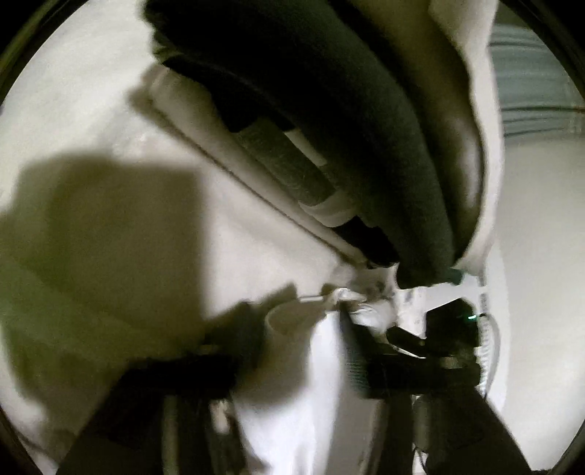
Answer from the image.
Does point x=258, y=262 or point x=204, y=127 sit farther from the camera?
point x=258, y=262
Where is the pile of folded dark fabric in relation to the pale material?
The folded dark fabric is lying on top of the pale material.
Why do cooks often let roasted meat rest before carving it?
Resting helps the meat hold on to its juices when it is cut.
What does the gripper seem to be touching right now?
Pale, bunched-up fabric
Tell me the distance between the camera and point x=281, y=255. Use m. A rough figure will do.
0.15
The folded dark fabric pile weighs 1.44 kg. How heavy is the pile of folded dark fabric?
1.44 kg
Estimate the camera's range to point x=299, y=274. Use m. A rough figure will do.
0.17
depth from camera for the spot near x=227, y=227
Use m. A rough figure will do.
0.12
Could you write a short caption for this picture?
A robot gripper reaches into pale fabric beside a stack of folded dark cloth.
